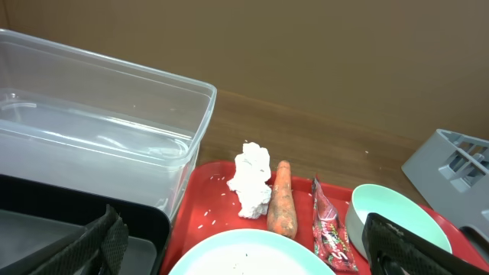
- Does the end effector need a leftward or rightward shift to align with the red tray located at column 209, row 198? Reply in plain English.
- To reach the red tray located at column 209, row 198, the hand has to go left.
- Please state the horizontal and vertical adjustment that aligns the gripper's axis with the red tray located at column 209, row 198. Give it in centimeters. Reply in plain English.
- The in-plane displacement from the gripper axis to the red tray located at column 209, row 198 amounts to 4 centimeters left and 14 centimeters down.
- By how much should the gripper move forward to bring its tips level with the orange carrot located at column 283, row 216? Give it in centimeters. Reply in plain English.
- In the pointing direction, the distance still to close between the jaws and the orange carrot located at column 283, row 216 is 14 centimeters.
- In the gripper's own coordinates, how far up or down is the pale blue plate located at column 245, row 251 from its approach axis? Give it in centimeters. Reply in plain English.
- The up/down offset of the pale blue plate located at column 245, row 251 from the tool axis, in the gripper's frame, is 15 centimeters down.
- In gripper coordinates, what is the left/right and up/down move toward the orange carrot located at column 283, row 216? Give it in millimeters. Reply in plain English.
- To line the gripper up with the orange carrot located at column 283, row 216 in its own frame, it should move 43 millimeters right and 130 millimeters down.
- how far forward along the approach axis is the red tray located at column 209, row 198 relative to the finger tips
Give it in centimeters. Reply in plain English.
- Projected onto the approach axis, the distance from the fingertips to the red tray located at column 209, row 198 comes to 18 centimeters.
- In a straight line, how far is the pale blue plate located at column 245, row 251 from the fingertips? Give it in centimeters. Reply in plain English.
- Distance from the claw tips to the pale blue plate located at column 245, row 251 is estimated at 19 centimeters.
